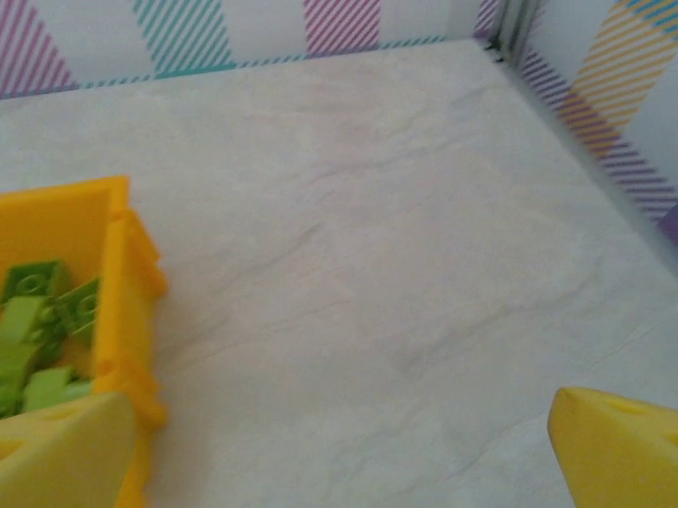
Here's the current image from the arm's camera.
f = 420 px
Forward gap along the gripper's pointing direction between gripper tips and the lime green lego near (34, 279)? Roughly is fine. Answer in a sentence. In the pointing direction, the distance still to close between the jaws and the lime green lego near (34, 279) is 162 millimeters.
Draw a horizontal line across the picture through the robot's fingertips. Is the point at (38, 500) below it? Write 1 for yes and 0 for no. 1.
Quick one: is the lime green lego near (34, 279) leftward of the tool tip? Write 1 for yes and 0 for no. 1
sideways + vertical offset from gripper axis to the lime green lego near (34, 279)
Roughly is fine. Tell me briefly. Move 195 millimeters to the left and 58 millimeters down.
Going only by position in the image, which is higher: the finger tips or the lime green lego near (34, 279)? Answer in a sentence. In the image, the lime green lego near (34, 279) appears higher than the finger tips.
